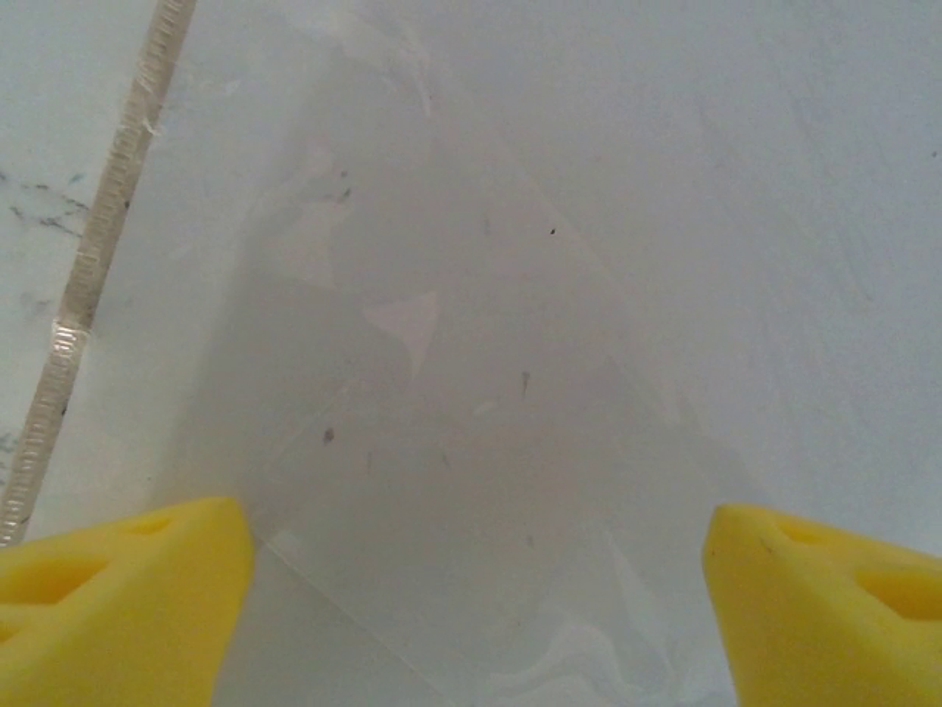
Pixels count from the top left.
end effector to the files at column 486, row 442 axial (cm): 2
